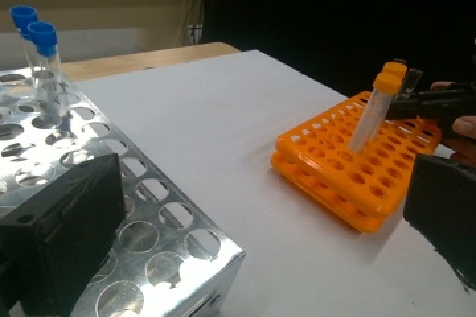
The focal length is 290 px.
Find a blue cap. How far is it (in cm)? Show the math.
Location: (41, 29)
Edge pixels: (42, 21), (42, 54)
Apparent size = 54 - 21 = 33 px
Real size ≈ 2.3 cm
Distance from the camera = focal length × real size / apparent size = 290 × 2.3 / 33 = 20.2 cm
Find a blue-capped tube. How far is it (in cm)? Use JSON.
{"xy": [49, 83], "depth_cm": 23.1}
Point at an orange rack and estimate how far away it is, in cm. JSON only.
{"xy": [357, 182], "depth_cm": 27.4}
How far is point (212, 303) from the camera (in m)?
0.17
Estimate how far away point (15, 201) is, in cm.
14.6
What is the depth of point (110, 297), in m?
0.12
